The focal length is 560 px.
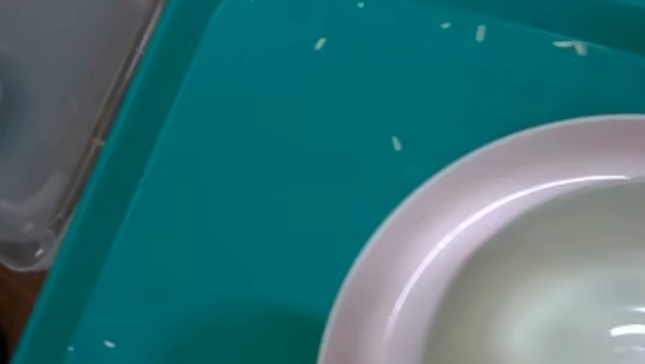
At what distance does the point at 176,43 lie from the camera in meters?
0.260

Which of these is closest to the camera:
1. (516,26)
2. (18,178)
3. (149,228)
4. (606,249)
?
(606,249)

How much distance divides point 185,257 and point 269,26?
107 mm

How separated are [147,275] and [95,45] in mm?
122

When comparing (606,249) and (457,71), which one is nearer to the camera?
(606,249)

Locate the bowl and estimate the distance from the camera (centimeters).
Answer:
[640, 332], 16.2 centimeters

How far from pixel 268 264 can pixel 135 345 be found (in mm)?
71

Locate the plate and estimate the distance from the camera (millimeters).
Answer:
(381, 332), 183 millimeters

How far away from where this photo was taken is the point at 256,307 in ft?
0.733

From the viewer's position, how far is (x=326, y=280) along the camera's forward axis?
214mm

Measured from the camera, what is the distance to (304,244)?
0.222m

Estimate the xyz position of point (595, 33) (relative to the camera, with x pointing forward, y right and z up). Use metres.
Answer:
(0.194, 0.097, 0.053)

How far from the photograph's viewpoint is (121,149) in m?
0.256

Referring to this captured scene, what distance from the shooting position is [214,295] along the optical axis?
232 mm

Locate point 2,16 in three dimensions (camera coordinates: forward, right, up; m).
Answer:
(0.325, -0.177, 0.091)

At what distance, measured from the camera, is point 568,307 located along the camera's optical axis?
17.0 centimetres

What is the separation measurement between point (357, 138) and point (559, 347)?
0.106 metres

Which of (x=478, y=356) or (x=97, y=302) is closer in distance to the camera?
(x=478, y=356)

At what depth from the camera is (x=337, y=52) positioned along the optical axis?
0.771ft
